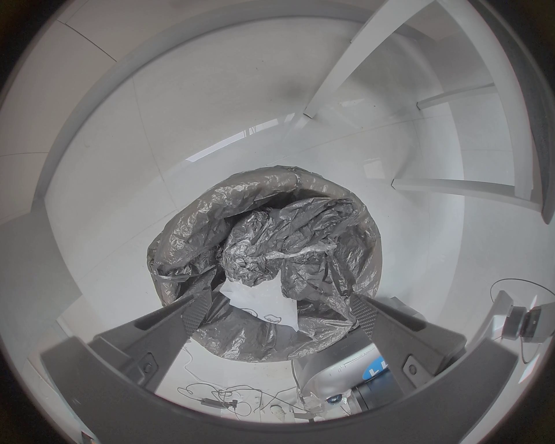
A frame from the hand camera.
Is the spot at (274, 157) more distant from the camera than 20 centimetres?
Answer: Yep
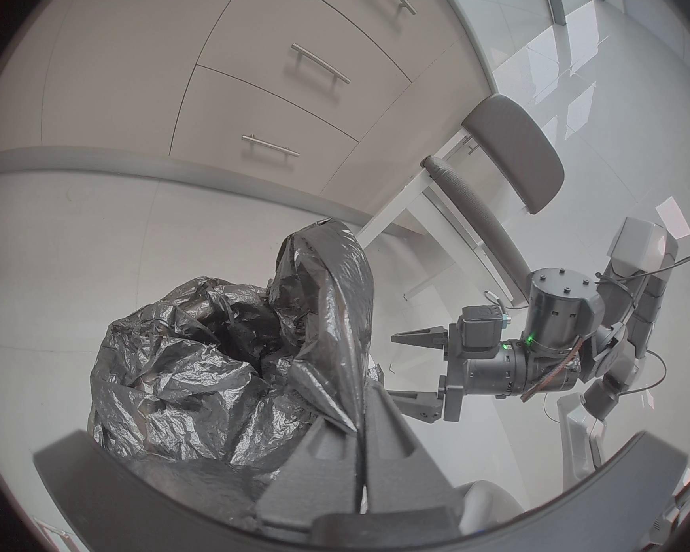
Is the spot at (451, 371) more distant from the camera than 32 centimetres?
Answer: Nope
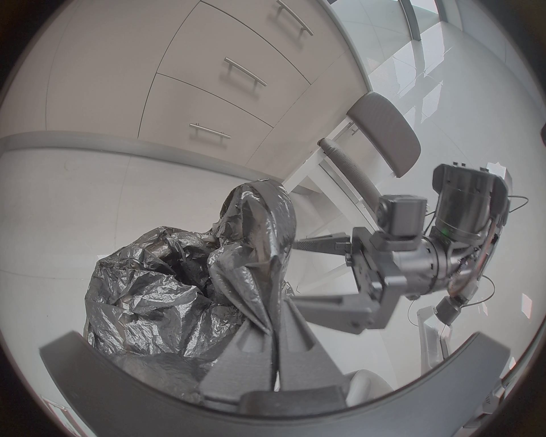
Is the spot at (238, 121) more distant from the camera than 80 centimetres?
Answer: Nope
